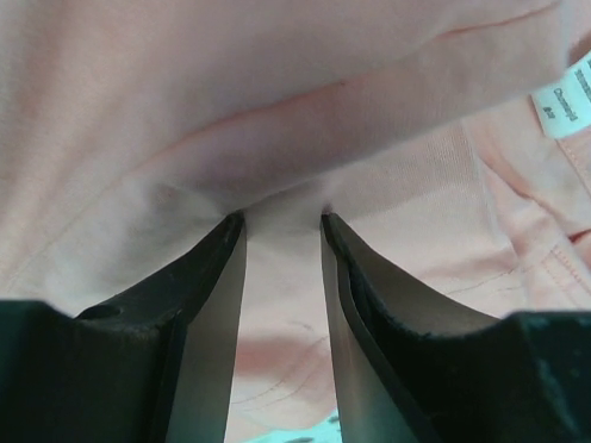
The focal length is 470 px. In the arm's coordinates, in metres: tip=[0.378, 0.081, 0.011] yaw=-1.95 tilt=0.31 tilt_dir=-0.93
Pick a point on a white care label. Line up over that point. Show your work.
White care label: at (568, 105)
Spot straight below the gripper: (279, 223)
Gap right in the image ~ 0.086 m
Gap up in the image ~ 0.038 m
Image right, in the arm's axes = (cos(yaw), sin(yaw)) = (cos(-1.95), sin(-1.95)) = (-0.370, -0.929)
Image up, in the arm's axes = (-sin(yaw), cos(yaw)) = (0.929, -0.370)
Move = gap right * image right + gap up * image up = 0.086 * (-0.370, -0.929) + 0.038 * (0.929, -0.370) = (0.003, -0.094) m
Target = tip + move = (0.378, 0.081) + (0.003, -0.094) = (0.381, -0.013) m
Distance to move = sqrt(0.003**2 + (-0.094)**2) = 0.094 m
Lined up already (within 0.02 m)? 0.094 >= 0.02, so no
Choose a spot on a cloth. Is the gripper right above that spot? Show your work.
Cloth: at (137, 58)
Spot straight below the gripper: (279, 223)
Gap right in the image ~ -0.034 m
Gap up in the image ~ 0.056 m
Image right, in the arm's axes = (cos(yaw), sin(yaw)) = (cos(-1.95), sin(-1.95)) = (-0.370, -0.929)
Image up, in the arm's axes = (-sin(yaw), cos(yaw)) = (0.929, -0.370)
Move = gap right * image right + gap up * image up = -0.034 * (-0.370, -0.929) + 0.056 * (0.929, -0.370) = (0.065, 0.011) m
Target = tip + move = (0.378, 0.081) + (0.065, 0.011) = (0.443, 0.092) m
Distance to move = sqrt(0.065**2 + 0.011**2) = 0.066 m
Lined up (within 0.02 m)? 0.066 >= 0.02, so no
